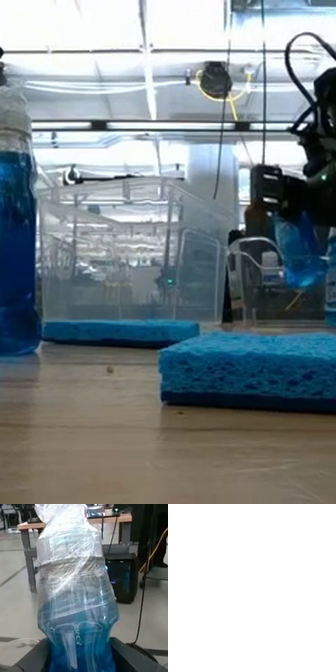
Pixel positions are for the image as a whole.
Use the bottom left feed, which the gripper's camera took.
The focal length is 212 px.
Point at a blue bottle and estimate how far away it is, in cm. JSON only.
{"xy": [76, 641], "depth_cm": 8.3}
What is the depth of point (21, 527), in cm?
230.5
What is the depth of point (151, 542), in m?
2.413
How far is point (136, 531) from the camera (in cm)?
232.3
